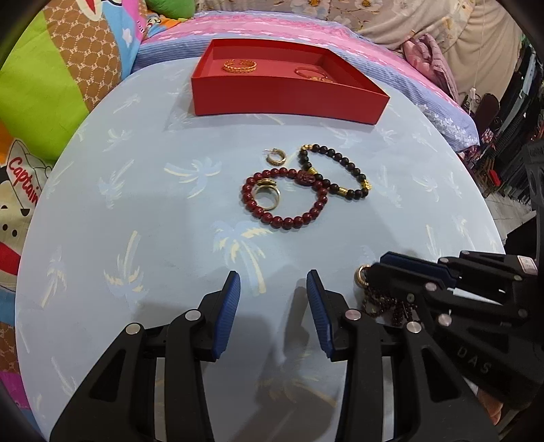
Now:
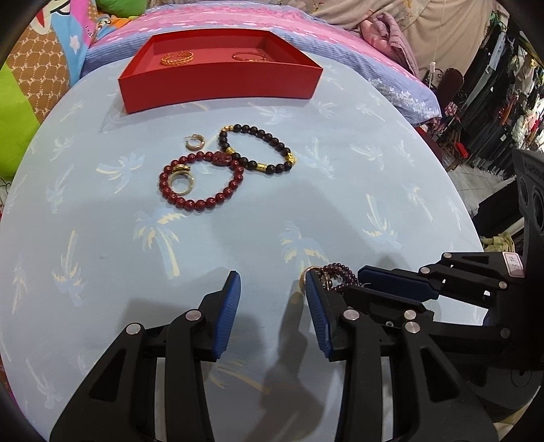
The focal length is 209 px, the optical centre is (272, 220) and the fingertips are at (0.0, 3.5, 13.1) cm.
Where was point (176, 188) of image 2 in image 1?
[261, 202]
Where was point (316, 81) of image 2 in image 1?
[382, 108]
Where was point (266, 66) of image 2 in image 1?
[334, 88]
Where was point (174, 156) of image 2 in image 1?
[256, 168]
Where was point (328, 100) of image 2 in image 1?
[388, 126]
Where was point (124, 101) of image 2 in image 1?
[195, 102]
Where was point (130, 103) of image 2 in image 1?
[200, 105]
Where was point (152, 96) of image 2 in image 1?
[225, 102]
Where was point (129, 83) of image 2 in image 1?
[201, 85]
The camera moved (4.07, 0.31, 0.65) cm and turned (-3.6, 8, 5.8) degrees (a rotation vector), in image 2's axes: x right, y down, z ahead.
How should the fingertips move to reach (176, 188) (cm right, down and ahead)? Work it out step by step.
Same point in image 1: (261, 202)
Lens distortion: too large to triangulate
Estimated depth ≈ 14.7 cm
Right of the camera ≈ -7.3 cm
Down from the camera ≈ -2.5 cm
From the fingertips = (right, down, depth) - fingertips = (-7.3, -2.5, 14.7) - (0.0, 3.5, 13.1) = (-7.3, -6.0, 1.6) cm
Would the fingertips close on that exact spot? no
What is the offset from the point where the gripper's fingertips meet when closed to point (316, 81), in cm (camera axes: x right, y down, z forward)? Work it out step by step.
Same point in image 1: (382, 108)
Lens distortion: too large to triangulate
Estimated depth ≈ 21.8 cm
Right of the camera ≈ 5.6 cm
Down from the camera ≈ -17.7 cm
From the fingertips = (right, down, depth) - fingertips = (5.6, -17.7, 21.8) - (0.0, 3.5, 13.1) = (5.6, -21.2, 8.7) cm
Would the fingertips close on that exact spot? no
